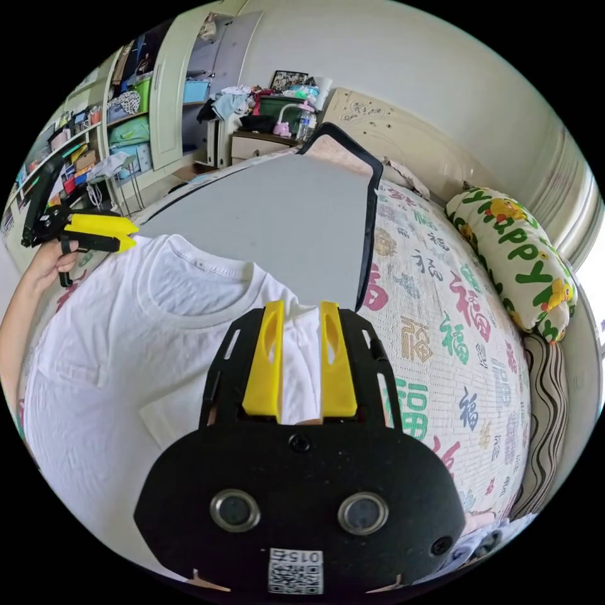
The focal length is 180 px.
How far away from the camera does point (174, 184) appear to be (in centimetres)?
136.2

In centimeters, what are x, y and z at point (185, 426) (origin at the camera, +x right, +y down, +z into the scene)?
(-13.2, 13.6, 14.8)

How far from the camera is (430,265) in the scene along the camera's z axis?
1.573 feet

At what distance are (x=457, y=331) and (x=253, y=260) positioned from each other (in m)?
0.50

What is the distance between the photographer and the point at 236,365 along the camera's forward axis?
74 millimetres

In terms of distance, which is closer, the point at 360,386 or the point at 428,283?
the point at 360,386

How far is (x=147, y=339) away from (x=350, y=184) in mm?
907

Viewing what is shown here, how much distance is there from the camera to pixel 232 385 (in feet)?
0.22

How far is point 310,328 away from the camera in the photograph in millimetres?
229

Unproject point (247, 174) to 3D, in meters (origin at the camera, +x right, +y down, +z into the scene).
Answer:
(-0.200, -0.482, 0.528)

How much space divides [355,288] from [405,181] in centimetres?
134.3

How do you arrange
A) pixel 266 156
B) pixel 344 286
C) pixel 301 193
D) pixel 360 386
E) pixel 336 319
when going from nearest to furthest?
pixel 360 386 < pixel 336 319 < pixel 344 286 < pixel 301 193 < pixel 266 156

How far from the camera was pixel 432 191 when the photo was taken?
1.23 metres

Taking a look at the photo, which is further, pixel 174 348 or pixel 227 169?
pixel 227 169

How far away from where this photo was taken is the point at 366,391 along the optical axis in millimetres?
64

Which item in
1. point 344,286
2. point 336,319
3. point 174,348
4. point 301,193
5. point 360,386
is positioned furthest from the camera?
point 301,193

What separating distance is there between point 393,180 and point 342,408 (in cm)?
155.0

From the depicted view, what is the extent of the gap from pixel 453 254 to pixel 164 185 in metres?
2.58

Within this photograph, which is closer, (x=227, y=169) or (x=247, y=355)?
(x=247, y=355)

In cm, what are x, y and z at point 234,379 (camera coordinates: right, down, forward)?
(-2.9, 3.1, 6.8)

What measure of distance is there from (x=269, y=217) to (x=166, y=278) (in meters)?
0.27

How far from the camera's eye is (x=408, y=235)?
563 millimetres

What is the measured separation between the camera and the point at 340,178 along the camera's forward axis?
71.9 centimetres
